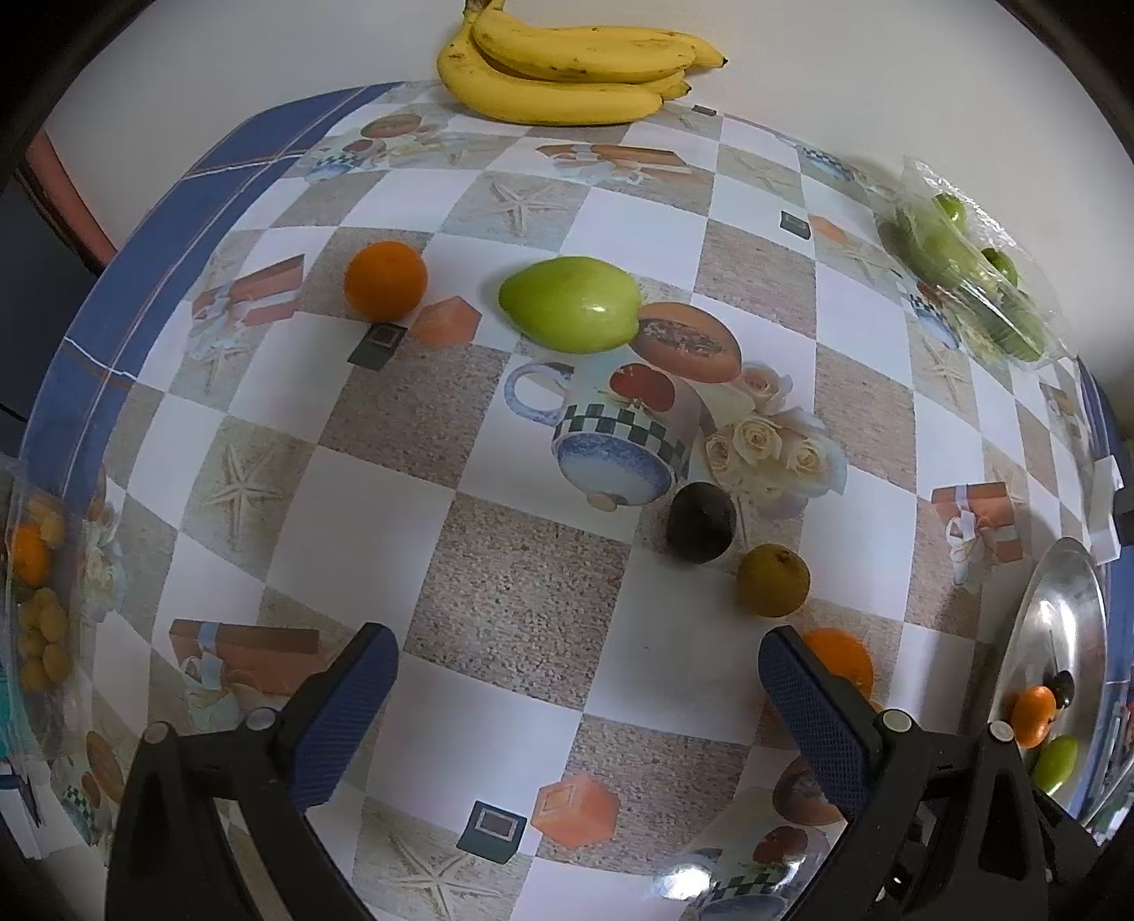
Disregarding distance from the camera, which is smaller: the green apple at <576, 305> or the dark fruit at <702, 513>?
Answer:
The dark fruit.
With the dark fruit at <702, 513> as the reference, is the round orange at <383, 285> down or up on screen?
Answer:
Up.
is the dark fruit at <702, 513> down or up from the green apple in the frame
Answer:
Down.
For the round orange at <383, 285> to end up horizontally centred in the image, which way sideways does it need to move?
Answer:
Right.
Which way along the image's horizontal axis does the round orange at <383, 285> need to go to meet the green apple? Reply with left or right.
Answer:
Right.
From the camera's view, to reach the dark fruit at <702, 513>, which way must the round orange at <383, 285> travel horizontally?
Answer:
Right.
